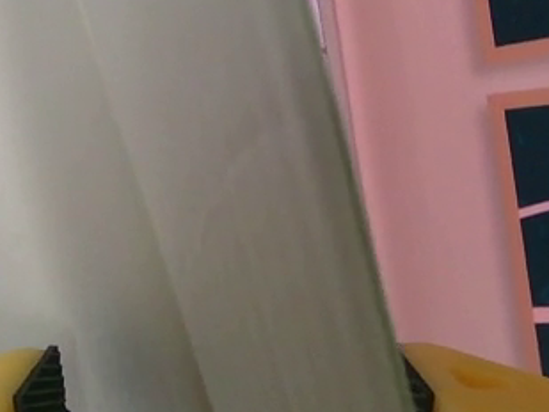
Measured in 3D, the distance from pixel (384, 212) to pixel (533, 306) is 5.0 inches.
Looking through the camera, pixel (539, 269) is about 19.8 inches away.
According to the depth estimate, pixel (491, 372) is 3.4 inches from the camera.
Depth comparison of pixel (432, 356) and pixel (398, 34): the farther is pixel (398, 34).
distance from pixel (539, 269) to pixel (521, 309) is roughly 1.4 inches
